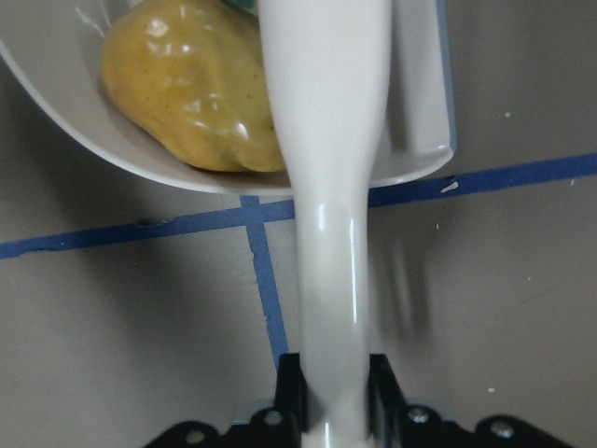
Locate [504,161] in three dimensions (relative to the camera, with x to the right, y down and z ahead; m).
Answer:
(0.093, -0.029, 0.197)

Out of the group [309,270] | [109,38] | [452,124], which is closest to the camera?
[309,270]

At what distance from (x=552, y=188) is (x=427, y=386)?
4.69 inches

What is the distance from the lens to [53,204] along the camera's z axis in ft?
0.790

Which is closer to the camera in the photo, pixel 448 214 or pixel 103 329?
pixel 448 214

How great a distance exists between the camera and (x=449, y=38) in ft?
0.618

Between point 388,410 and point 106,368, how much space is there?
0.203 meters

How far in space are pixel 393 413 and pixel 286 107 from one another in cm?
9.4

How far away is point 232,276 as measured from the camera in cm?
23.4

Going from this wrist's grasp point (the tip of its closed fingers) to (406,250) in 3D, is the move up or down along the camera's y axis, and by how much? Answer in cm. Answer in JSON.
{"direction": "up", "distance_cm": 4.5}

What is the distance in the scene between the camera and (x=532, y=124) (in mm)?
191

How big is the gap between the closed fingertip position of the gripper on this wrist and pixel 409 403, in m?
0.045

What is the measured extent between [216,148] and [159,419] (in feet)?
0.609

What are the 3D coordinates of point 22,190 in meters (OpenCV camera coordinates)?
(-0.155, -0.019, 0.242)

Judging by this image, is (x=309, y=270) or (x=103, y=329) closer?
(x=309, y=270)

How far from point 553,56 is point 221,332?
0.211 m

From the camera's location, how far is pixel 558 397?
0.222 metres

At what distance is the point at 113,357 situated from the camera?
261mm

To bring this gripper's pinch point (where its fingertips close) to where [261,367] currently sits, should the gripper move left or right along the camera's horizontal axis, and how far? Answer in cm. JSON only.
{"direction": "left", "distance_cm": 3.4}

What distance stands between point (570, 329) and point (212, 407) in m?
0.200

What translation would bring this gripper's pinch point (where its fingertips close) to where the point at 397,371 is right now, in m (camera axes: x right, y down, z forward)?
(0.040, 0.020, 0.072)

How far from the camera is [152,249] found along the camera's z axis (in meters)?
0.238

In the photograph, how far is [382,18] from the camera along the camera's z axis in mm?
128

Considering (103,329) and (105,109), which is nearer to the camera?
(105,109)

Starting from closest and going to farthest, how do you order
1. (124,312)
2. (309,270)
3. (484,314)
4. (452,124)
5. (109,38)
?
(309,270) → (109,38) → (452,124) → (484,314) → (124,312)

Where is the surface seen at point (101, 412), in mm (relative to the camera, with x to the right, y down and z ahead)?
(-126, 118, 274)

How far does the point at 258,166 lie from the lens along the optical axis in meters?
0.181
